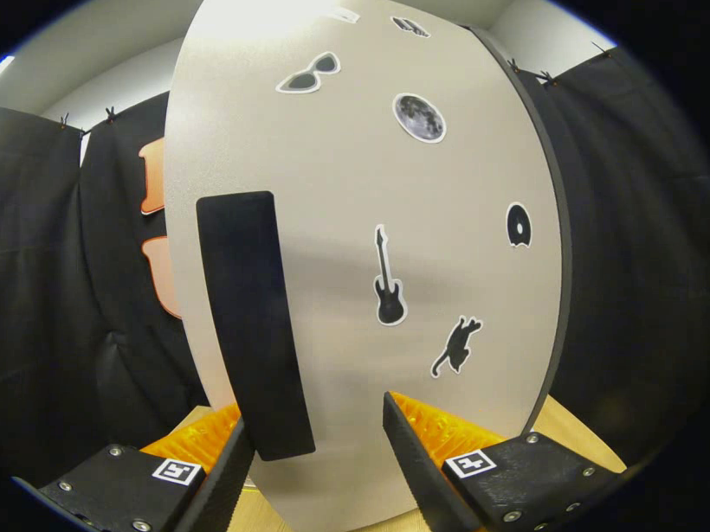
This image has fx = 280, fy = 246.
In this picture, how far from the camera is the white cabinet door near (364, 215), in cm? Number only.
13.1

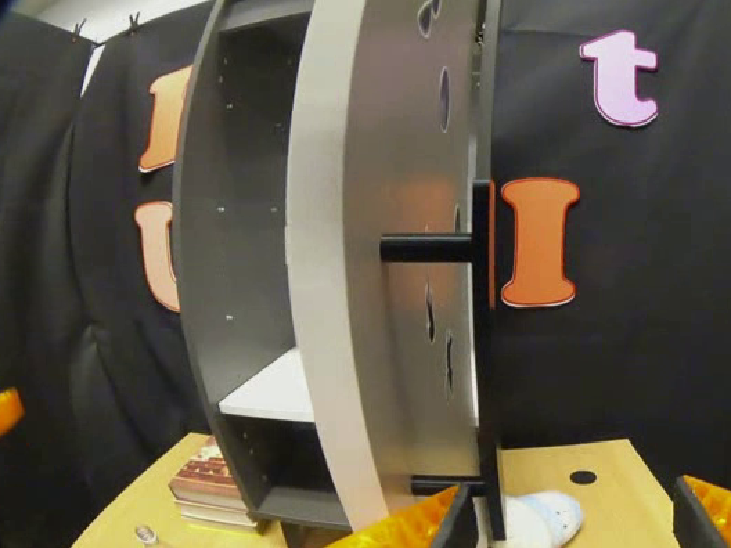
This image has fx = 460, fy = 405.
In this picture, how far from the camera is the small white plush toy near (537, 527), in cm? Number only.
21.9

